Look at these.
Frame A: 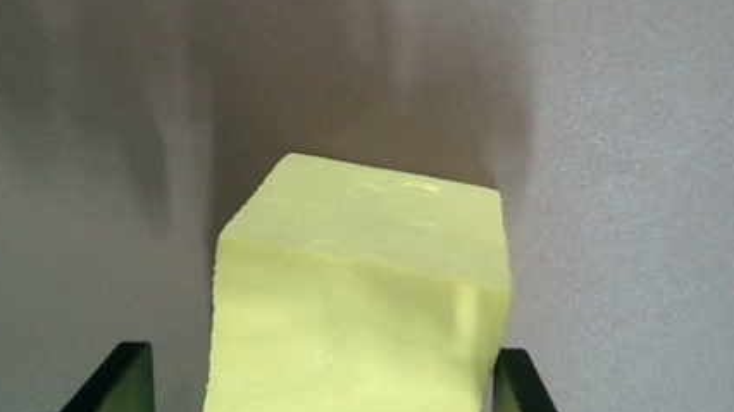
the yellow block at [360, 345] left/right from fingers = Right: 0.9cm
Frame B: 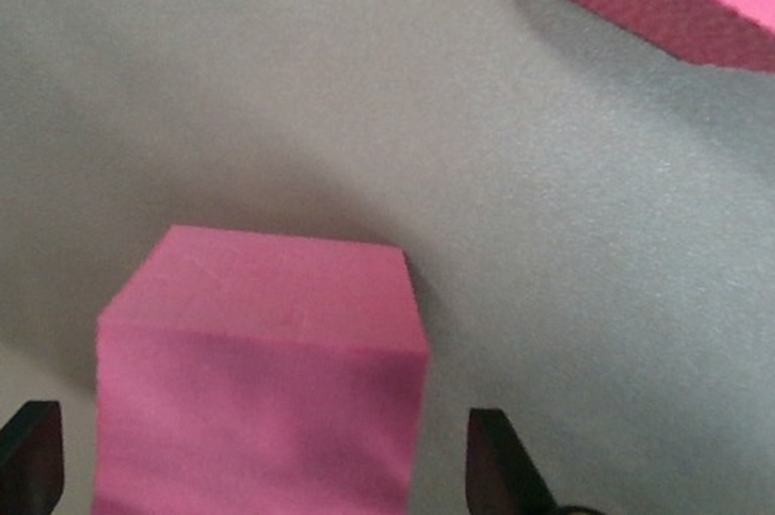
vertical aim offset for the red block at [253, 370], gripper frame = Up: 3.3cm
